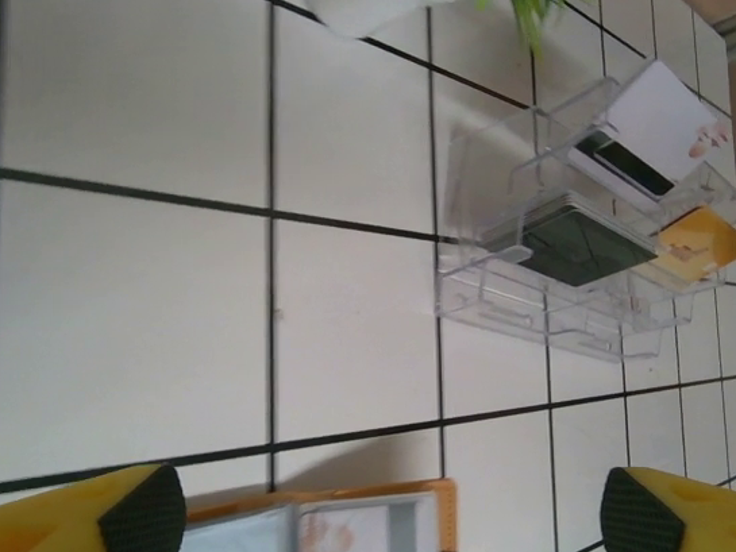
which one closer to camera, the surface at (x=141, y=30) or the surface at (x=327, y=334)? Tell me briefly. The surface at (x=141, y=30), I think.
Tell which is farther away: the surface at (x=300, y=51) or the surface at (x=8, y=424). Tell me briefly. The surface at (x=300, y=51) is farther.
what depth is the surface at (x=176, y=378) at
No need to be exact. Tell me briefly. It's 20cm away.
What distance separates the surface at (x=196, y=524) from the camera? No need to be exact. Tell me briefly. 19cm, roughly.
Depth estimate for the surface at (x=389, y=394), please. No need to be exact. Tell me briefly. I'd estimate 26cm.
